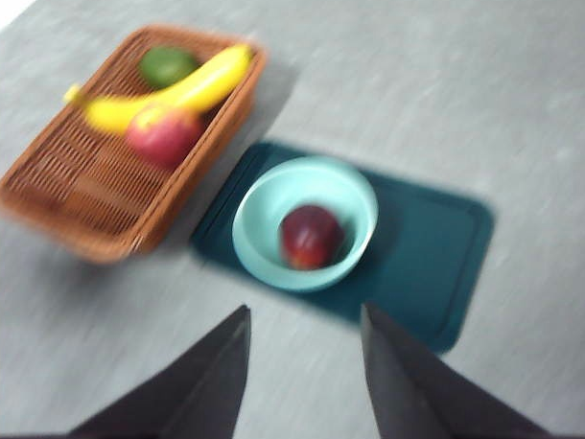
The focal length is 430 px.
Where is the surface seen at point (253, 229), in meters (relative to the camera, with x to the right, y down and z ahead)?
(-0.036, 0.009, 0.400)

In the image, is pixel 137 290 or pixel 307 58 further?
pixel 307 58

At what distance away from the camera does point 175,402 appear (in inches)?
2.98

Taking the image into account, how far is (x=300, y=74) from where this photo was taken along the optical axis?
1.793 feet

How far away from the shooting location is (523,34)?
1.681 ft

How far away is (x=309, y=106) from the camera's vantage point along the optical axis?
516mm

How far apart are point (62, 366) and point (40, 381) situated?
0.88 inches

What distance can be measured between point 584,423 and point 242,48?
468mm

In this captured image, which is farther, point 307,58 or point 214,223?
point 307,58

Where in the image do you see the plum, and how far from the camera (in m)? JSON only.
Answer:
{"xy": [311, 235], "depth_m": 0.363}

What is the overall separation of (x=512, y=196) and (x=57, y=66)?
2.091 feet

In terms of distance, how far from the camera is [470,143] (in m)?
0.449

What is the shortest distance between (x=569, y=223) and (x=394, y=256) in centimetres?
15.9

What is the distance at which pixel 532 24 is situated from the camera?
1.698ft

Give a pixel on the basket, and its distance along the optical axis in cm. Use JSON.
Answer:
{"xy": [77, 201], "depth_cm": 49.1}

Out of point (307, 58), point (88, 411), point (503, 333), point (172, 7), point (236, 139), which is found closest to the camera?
point (503, 333)

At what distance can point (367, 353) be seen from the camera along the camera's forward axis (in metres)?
0.110

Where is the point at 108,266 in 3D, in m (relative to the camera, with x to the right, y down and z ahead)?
(-0.189, 0.049, 0.452)

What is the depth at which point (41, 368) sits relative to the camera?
409 millimetres

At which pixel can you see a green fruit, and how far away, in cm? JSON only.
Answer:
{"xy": [167, 64], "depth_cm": 51.0}
